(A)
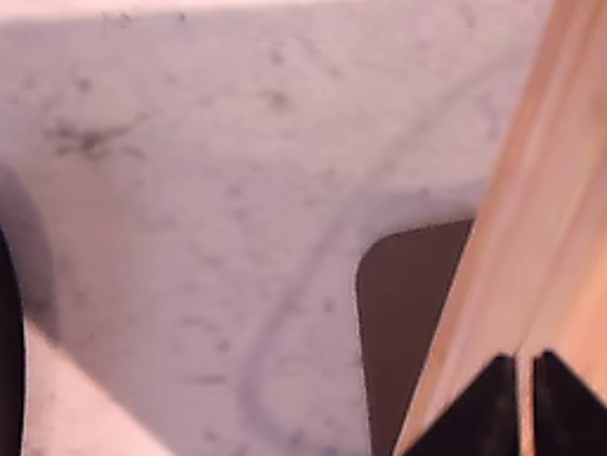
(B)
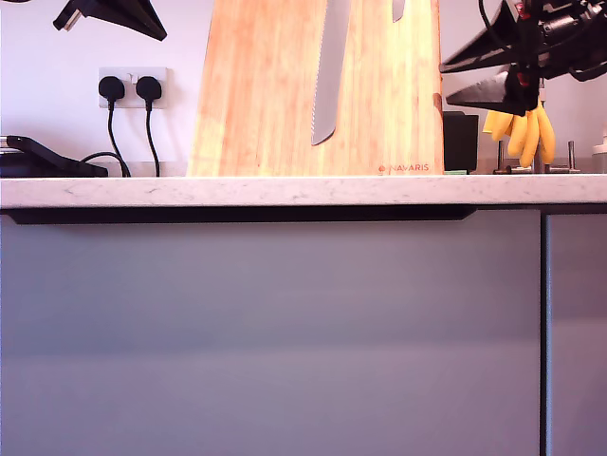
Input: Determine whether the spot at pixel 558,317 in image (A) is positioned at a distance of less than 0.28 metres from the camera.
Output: yes
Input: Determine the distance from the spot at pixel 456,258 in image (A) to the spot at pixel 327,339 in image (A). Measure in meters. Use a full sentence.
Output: The distance of the spot at pixel 456,258 in image (A) from the spot at pixel 327,339 in image (A) is about 0.052 metres.
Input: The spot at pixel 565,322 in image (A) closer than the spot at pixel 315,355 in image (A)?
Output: yes
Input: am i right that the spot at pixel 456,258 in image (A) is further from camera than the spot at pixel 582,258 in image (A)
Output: yes
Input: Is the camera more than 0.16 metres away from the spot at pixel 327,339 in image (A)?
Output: yes
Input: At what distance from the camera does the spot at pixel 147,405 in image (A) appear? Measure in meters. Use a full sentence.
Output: The camera sees the spot at pixel 147,405 in image (A) at a depth of 0.309 metres.
